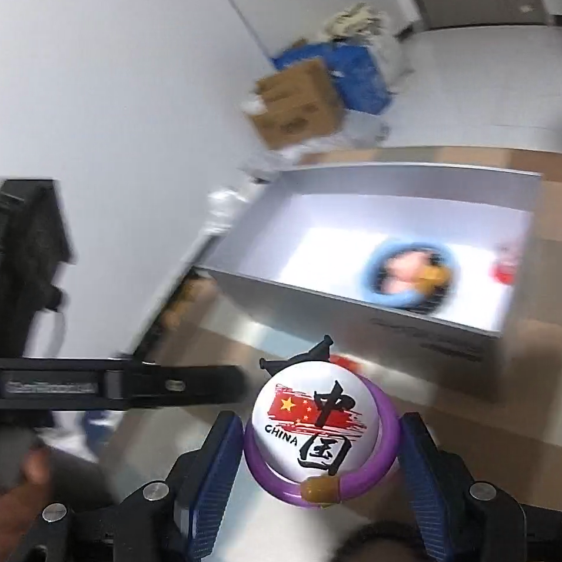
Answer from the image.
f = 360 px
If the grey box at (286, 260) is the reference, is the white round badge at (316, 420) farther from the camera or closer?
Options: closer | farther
closer
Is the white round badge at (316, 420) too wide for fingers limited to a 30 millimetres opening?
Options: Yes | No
Yes
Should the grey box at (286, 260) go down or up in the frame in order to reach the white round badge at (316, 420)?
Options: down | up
down
